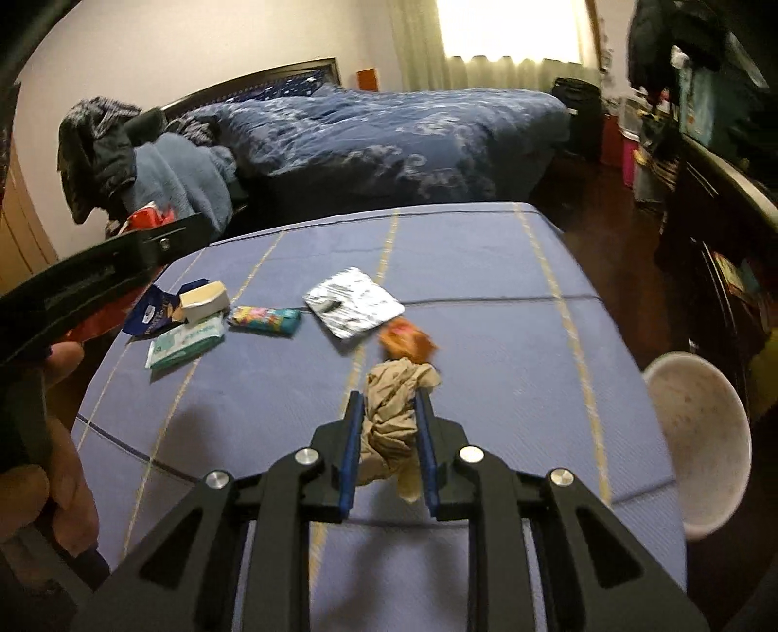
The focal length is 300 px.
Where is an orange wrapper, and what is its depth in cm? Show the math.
Pixel: (406, 340)
Endpoints: (381, 327), (431, 360)
Size in pixels = √((431 - 381)² + (360 - 327)²) = 60 px
Actual size ≈ 4.1 cm
Distance = focal length × actual size / size in pixels = 300 × 4.1 / 60 = 20.5 cm
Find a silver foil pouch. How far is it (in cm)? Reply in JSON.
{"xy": [355, 301], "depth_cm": 24.1}
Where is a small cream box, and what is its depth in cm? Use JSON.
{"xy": [204, 301], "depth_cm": 25.1}
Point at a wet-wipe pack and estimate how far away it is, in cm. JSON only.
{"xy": [187, 342], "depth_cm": 23.2}
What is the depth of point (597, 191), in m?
1.494
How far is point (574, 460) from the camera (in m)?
0.133
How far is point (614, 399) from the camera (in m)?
0.151
